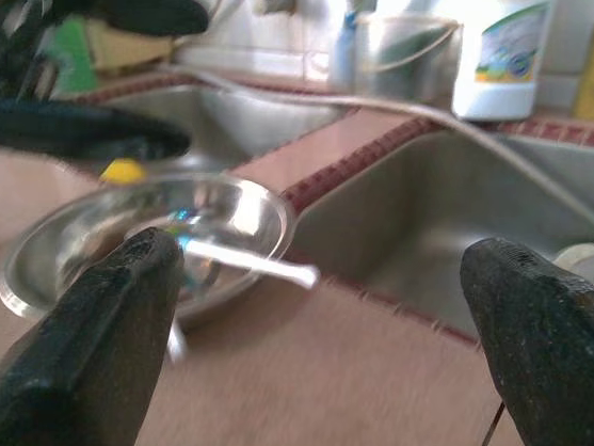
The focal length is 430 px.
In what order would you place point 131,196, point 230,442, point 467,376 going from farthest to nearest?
point 131,196, point 467,376, point 230,442

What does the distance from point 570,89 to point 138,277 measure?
0.53m

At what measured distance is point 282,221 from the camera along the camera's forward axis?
0.781 feet

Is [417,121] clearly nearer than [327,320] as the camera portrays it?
No

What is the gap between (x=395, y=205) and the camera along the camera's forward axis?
0.46m

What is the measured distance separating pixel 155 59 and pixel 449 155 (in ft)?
1.94

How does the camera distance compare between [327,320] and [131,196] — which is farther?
[131,196]

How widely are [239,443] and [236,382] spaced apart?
0.03 m

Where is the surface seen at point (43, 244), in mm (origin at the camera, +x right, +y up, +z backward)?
(-142, -12, -239)

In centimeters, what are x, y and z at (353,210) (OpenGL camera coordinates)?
(5.1, 1.1, -38.8)

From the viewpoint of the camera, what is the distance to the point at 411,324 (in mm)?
204

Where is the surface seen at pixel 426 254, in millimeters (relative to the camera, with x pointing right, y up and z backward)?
(152, -37, -507)

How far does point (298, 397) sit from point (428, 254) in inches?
14.57

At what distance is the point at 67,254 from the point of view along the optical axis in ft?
0.81

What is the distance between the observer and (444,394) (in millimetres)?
170

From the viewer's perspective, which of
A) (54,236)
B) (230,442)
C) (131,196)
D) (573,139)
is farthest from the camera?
(573,139)

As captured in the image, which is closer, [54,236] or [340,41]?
[54,236]

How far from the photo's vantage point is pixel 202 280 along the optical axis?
232 millimetres

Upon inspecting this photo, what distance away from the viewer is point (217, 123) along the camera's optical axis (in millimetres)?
729

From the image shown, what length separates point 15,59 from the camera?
0.567ft

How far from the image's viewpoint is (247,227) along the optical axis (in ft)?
0.85

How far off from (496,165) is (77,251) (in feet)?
1.32

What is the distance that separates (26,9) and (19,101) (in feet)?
0.16
